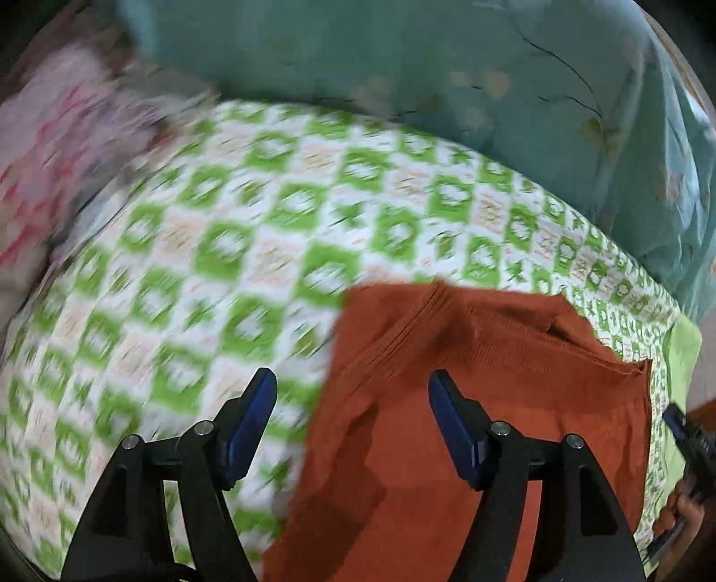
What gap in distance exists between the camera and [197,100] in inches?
6.97

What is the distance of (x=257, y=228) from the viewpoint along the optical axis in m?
0.181

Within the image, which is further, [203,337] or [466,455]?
[203,337]

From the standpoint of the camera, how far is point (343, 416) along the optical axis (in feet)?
0.458

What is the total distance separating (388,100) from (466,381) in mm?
232

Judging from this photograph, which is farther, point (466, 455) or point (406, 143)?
point (406, 143)

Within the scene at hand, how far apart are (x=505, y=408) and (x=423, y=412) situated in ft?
0.261

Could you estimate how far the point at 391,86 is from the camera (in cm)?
17.2

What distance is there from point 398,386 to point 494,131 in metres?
0.225

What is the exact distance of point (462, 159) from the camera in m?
0.207

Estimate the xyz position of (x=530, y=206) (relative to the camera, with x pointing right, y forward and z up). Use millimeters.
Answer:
(167, 210, 90)

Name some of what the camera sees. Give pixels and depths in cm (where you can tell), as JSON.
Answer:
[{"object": "green-and-white checked blanket", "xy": [215, 251], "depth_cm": 17.3}, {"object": "rust-orange knitted sweater", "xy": [483, 403]}]

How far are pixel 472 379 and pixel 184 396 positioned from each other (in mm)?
198

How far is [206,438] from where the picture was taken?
2.60 inches

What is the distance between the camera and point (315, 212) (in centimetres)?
19.0

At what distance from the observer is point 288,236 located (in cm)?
18.4

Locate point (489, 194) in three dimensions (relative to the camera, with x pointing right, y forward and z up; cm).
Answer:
(12.0, 20.8, 9.4)

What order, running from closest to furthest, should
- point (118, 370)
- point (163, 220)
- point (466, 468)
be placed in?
point (466, 468)
point (118, 370)
point (163, 220)
